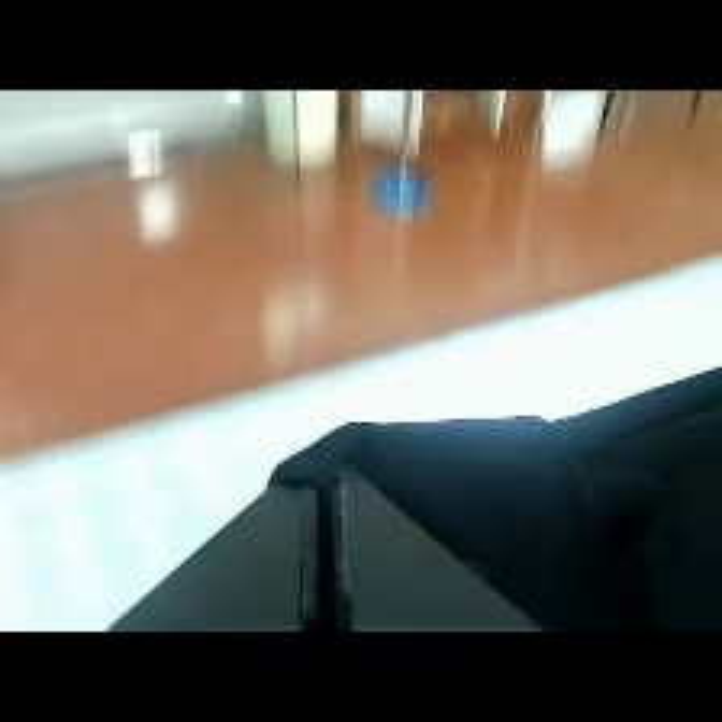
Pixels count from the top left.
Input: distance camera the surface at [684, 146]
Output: 1.28 m
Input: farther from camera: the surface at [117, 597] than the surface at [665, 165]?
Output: no
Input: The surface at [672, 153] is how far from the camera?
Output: 1.27 m
